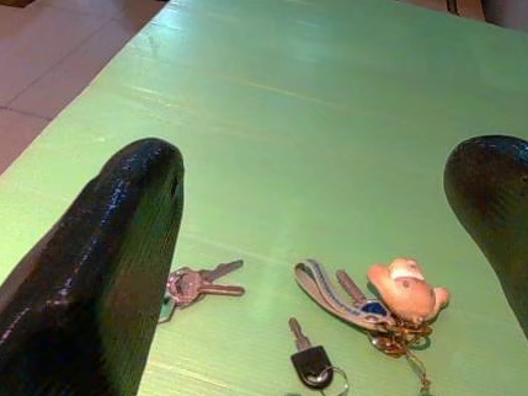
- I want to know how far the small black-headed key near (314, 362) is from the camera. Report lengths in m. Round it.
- It's roughly 0.26 m from the lens.
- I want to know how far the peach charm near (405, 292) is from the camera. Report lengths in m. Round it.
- It's roughly 0.28 m from the lens.
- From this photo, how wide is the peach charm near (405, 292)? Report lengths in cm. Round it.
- The peach charm near (405, 292): about 4 cm.
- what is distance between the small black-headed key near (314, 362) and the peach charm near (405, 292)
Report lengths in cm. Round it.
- Somewhere around 6 cm.
